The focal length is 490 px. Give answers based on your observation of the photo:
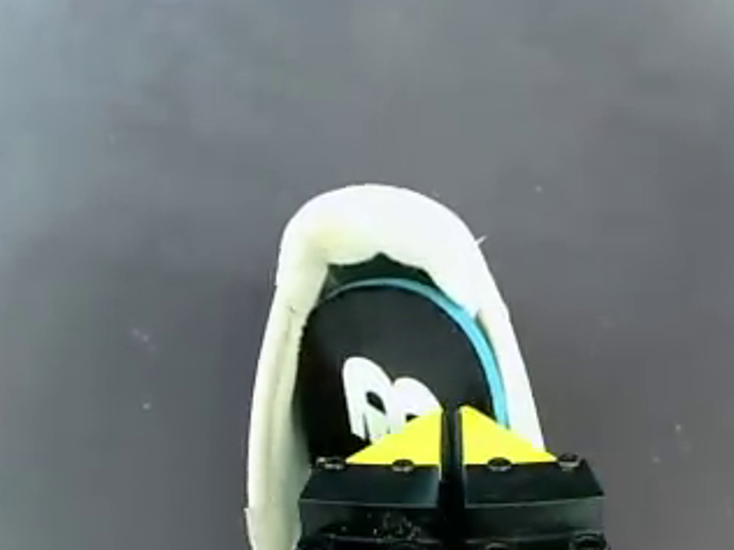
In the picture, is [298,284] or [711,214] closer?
[298,284]

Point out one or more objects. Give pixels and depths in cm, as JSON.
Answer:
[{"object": "white shoe", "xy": [326, 349], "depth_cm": 12.9}]

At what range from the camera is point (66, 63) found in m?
0.286

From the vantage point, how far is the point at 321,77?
0.260 m

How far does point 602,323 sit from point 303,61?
21.6cm

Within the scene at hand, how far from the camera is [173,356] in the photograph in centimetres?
21.9

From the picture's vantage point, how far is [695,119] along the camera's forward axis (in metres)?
0.238

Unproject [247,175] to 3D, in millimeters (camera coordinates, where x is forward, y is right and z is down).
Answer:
(244, -62, -50)

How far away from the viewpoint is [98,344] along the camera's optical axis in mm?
223

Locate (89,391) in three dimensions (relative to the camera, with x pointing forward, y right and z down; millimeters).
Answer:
(216, -142, 61)

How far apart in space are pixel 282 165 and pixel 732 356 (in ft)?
0.824

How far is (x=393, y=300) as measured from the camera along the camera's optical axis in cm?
12.1

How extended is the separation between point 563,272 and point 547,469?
0.501 ft

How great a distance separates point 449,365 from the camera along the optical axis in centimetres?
11.9

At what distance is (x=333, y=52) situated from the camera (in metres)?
0.266

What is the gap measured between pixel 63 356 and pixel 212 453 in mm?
98

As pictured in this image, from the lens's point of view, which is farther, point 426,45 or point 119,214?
point 426,45
